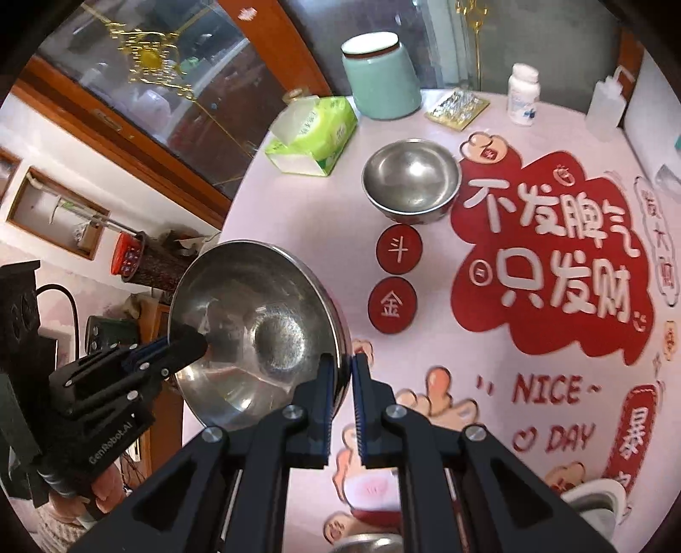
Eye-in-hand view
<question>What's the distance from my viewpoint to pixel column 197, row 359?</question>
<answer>around 14.7 cm</answer>
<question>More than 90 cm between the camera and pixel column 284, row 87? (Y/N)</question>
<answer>N</answer>
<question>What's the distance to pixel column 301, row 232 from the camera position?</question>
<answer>around 35.6 cm</answer>
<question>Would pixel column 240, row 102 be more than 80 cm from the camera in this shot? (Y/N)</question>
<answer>N</answer>
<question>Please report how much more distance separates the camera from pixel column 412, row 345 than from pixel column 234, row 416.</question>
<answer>around 12.6 cm</answer>
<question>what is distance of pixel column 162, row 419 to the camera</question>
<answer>around 98.1 cm</answer>
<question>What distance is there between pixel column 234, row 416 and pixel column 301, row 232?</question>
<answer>around 27.0 cm</answer>
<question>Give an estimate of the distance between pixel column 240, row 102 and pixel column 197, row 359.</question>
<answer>around 68.0 cm</answer>
